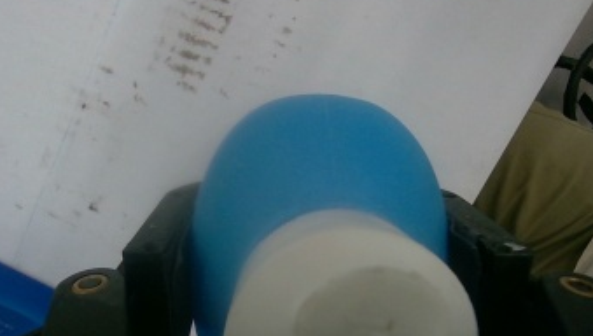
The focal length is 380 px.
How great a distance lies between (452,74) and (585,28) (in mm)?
881

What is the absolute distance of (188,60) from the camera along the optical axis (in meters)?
0.272

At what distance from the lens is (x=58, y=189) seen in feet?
0.906

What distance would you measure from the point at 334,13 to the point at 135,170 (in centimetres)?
18.5

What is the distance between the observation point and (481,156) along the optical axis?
0.960 feet

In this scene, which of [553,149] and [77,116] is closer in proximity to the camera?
[77,116]

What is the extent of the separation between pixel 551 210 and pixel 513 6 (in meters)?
0.247

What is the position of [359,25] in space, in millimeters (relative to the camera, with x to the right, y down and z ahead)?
(44, -101, 276)

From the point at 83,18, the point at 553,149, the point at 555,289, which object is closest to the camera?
the point at 555,289

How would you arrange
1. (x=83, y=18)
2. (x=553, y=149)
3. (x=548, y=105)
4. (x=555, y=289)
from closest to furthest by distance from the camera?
(x=555, y=289) → (x=83, y=18) → (x=553, y=149) → (x=548, y=105)

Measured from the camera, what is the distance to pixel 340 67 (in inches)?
10.97

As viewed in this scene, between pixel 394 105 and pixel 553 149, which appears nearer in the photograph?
pixel 394 105

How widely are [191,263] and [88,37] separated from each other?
24.9cm

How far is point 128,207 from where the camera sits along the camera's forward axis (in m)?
0.280

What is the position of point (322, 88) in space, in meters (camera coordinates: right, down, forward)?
(0.018, -0.057, 0.280)

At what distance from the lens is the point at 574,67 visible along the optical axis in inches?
31.87

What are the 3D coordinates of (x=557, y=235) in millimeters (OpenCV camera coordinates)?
(286, 75, 432)

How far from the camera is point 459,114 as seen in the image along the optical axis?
28.8cm

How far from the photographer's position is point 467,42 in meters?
0.282

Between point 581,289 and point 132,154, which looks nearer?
point 581,289

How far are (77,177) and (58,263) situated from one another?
0.071 meters

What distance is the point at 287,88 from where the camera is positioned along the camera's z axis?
278mm

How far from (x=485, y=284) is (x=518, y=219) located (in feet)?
1.387
